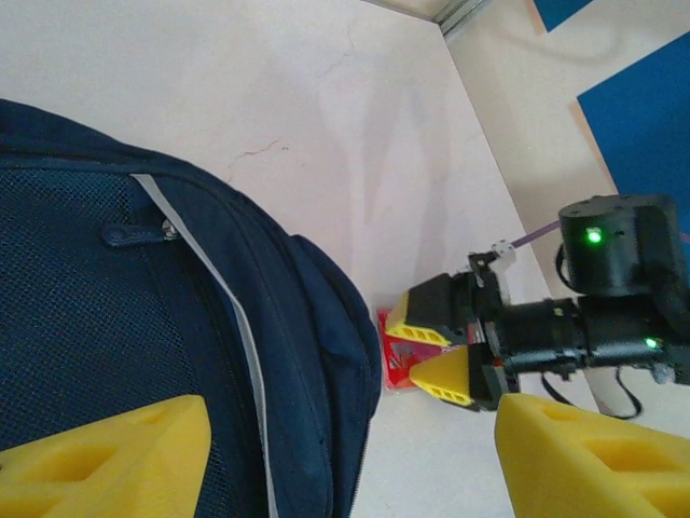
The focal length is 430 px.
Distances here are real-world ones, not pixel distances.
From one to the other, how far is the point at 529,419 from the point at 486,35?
78.4cm

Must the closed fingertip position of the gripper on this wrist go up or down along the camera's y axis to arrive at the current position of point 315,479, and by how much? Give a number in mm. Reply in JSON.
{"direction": "down", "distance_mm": 89}

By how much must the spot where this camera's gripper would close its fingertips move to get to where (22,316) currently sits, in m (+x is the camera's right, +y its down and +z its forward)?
(-0.135, -0.011, 0.080)

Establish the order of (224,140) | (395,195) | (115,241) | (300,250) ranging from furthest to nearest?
(395,195), (224,140), (300,250), (115,241)

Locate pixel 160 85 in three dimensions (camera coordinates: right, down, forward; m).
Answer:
(-0.156, -0.145, 0.354)

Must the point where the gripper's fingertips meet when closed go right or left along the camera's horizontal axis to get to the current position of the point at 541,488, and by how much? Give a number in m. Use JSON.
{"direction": "right", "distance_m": 0.033}

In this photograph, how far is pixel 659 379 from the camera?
0.29 m

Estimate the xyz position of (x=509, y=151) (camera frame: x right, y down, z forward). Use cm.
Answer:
(28.0, -18.2, 72.1)

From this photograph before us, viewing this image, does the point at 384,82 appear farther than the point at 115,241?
Yes

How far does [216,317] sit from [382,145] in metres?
0.34

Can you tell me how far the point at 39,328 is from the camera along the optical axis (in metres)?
0.18

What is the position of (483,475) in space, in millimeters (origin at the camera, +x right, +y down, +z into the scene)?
(146, 230, 445)

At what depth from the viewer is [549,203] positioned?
69.1 centimetres

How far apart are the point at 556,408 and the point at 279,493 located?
0.584 feet

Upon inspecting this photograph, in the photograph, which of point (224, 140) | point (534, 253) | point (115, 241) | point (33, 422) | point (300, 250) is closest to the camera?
point (33, 422)

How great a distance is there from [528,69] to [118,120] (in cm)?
62.1

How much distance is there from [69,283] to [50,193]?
0.05 meters

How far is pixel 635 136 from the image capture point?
59.4 centimetres

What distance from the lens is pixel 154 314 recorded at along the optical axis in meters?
0.21

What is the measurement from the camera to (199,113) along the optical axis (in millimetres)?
370

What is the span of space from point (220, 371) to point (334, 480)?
0.321 feet

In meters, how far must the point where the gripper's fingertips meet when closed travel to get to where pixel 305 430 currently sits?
0.16

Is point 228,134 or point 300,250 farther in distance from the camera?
point 228,134

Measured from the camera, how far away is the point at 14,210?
0.628 ft

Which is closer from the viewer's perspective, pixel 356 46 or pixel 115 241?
pixel 115 241

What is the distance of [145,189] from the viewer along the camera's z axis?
0.23m

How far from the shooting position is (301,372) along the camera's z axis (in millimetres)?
252
